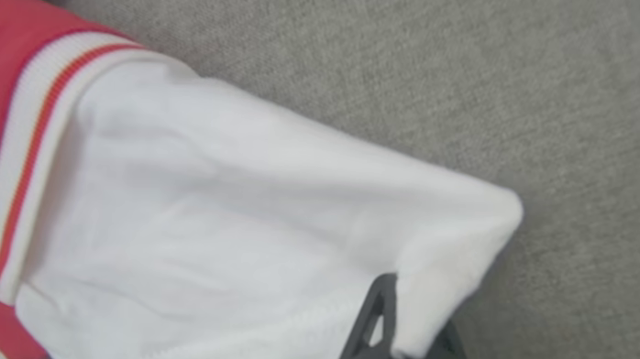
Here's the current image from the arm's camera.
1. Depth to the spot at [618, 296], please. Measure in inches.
3.0 inches
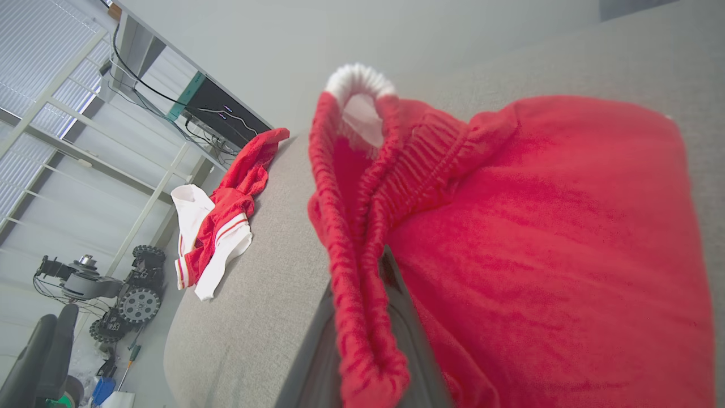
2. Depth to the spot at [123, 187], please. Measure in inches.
75.5 inches
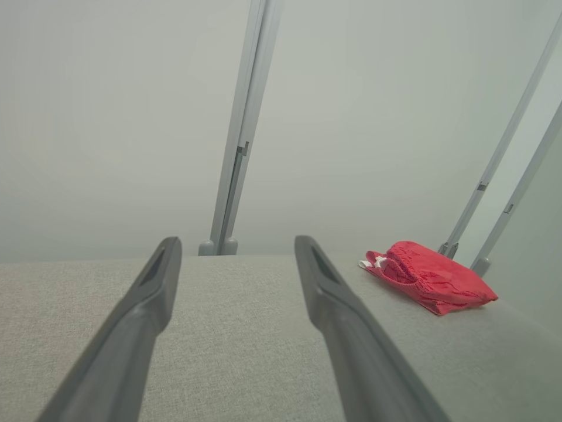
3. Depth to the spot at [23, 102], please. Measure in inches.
17.4 inches
